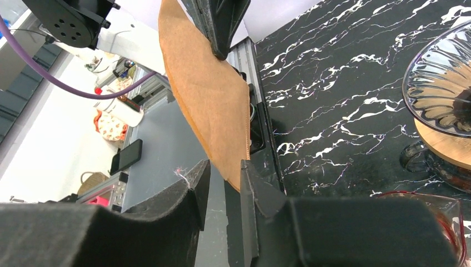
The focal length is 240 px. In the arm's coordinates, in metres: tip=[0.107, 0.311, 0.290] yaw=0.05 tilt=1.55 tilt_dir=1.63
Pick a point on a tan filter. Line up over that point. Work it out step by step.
Tan filter: at (210, 89)
Where the gripper would land: (344, 250)
Gap right in the image ≈ 0.000 m
Gap up in the image ≈ 0.055 m
Image right, in the arm's axes = (cos(yaw), sin(yaw)) = (cos(0.05), sin(0.05)) = (0.999, 0.050)
Image up, in the arm's axes = (-sin(yaw), cos(yaw)) = (-0.050, 0.999)
Move = gap right × image right + gap up × image up = 0.000 × (0.999, 0.050) + 0.055 × (-0.050, 0.999) = (-0.003, 0.055) m
New position = tip + move = (0.107, 0.311) + (-0.003, 0.055) = (0.104, 0.366) m
Length of the move = √((-0.003)² + 0.055²) = 0.055 m
Lined up before moving (within 0.02 m)? 0.055 ≥ 0.02, so no
